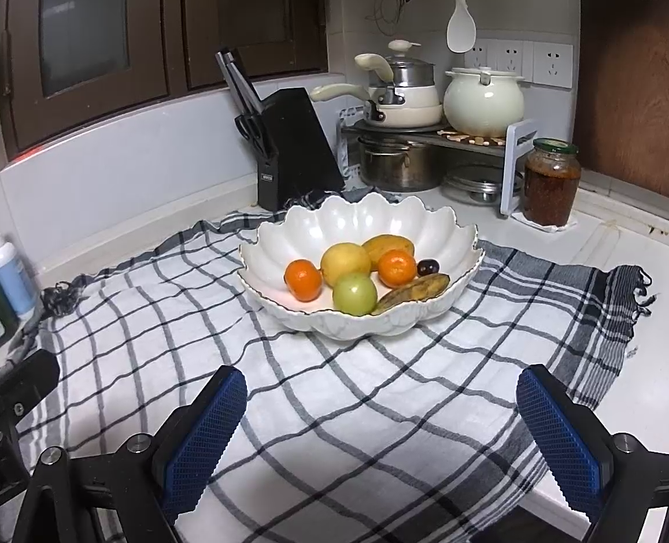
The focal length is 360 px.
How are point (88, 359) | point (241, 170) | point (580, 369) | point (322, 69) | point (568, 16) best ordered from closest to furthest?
point (580, 369) < point (88, 359) < point (568, 16) < point (241, 170) < point (322, 69)

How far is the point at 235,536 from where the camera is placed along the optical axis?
201 mm

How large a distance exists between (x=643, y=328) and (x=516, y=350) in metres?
0.185

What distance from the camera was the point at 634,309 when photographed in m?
0.329

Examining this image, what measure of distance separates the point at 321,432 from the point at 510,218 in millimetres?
508

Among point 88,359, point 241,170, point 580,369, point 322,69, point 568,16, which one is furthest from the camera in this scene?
point 322,69

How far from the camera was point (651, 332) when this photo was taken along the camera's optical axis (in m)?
0.297

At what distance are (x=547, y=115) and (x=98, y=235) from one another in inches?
35.77

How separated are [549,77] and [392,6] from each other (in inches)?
15.14

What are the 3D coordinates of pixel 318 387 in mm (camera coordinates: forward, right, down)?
(320, -16, 108)

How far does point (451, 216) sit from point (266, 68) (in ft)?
1.864

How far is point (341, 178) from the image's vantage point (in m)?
0.741

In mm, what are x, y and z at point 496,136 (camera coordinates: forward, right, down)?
(572, 291, -250)

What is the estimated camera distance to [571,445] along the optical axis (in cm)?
6.5

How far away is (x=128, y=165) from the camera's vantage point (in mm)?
566

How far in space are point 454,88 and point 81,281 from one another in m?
0.762

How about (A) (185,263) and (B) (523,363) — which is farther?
(A) (185,263)

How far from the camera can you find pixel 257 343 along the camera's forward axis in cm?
37.7

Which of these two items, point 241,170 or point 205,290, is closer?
point 205,290

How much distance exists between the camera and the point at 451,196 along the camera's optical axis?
0.691 m

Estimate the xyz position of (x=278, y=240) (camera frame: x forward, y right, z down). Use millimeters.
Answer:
(486, -77, -43)

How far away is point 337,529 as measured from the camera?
0.712 ft

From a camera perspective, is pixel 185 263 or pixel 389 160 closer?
pixel 185 263
